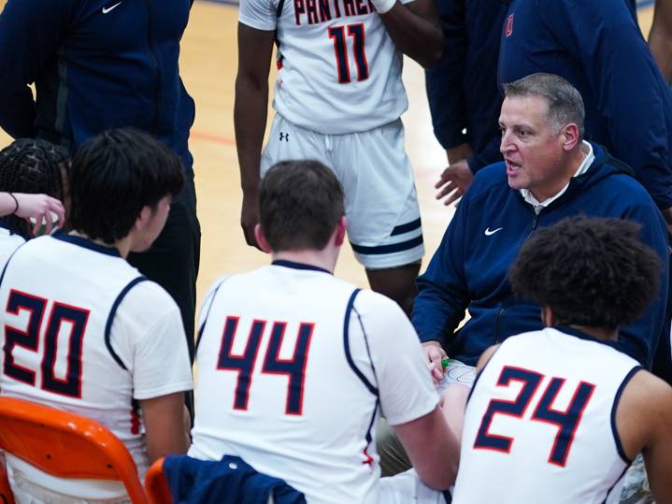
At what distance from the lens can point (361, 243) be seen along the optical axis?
9.16 meters

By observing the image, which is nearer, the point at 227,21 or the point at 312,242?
the point at 312,242

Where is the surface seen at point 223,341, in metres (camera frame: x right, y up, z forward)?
(-0.25, -0.20, 5.25)

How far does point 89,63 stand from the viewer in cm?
776

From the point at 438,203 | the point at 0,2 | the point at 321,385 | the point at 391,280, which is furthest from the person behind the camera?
the point at 0,2

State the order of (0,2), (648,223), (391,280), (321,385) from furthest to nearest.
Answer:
(0,2)
(391,280)
(648,223)
(321,385)

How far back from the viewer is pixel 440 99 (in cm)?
960

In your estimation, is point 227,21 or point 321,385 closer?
point 321,385

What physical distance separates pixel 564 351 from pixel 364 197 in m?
4.10

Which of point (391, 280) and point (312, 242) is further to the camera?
point (391, 280)

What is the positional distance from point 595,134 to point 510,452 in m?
3.31

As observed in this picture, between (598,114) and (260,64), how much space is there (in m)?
1.61

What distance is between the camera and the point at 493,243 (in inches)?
284

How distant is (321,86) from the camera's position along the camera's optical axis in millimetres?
8930

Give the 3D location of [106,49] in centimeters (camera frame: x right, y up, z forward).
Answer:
(-76, 67, 772)

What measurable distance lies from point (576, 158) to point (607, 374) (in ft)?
7.23

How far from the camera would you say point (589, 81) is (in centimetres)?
795

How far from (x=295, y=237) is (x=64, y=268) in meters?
0.64

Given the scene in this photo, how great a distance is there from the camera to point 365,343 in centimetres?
505

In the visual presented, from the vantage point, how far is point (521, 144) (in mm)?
6980

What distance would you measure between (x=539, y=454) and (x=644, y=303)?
0.53m

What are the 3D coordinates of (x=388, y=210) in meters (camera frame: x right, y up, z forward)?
(0.20, 0.16, 9.09)

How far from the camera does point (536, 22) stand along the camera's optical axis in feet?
26.3
